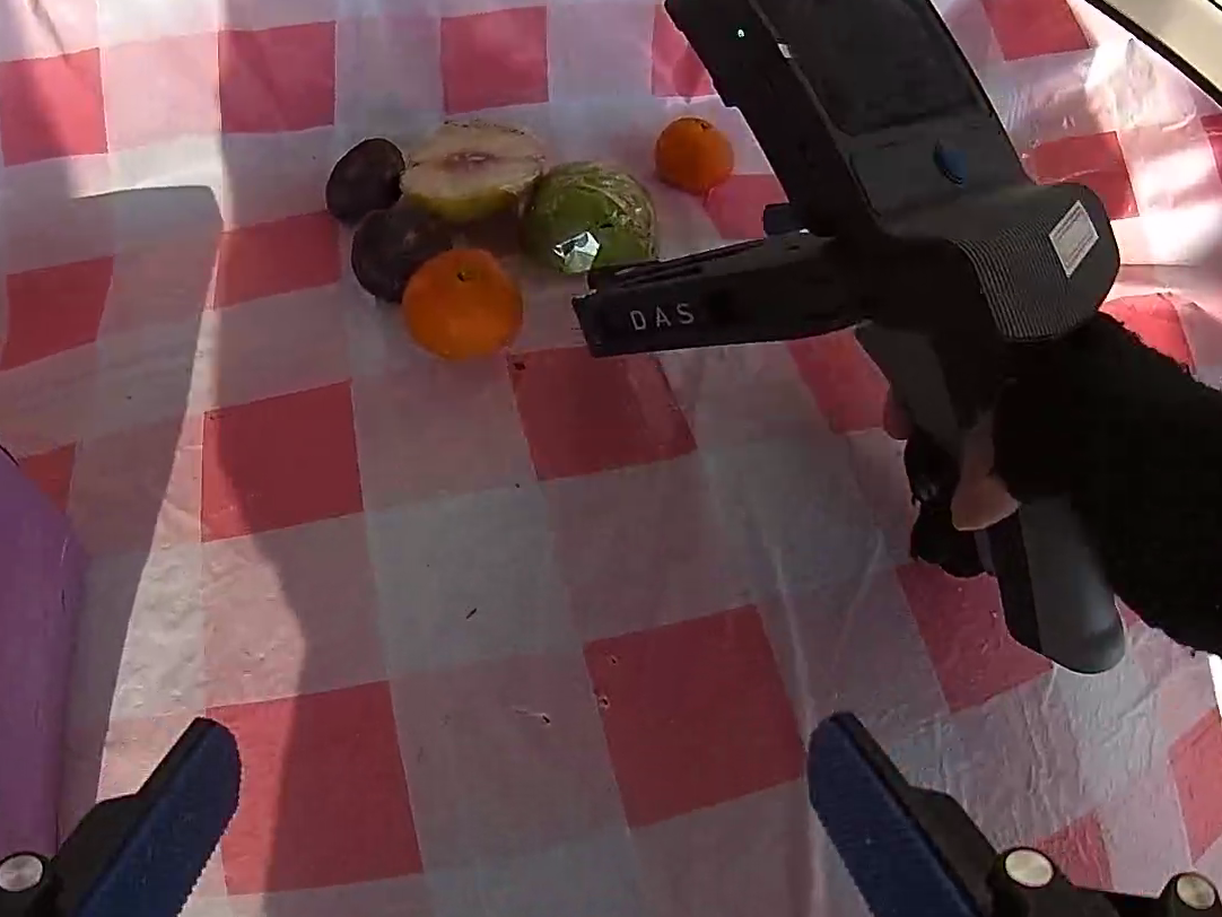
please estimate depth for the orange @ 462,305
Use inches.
8.8
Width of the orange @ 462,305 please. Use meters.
0.039
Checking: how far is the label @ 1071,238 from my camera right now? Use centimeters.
10.8
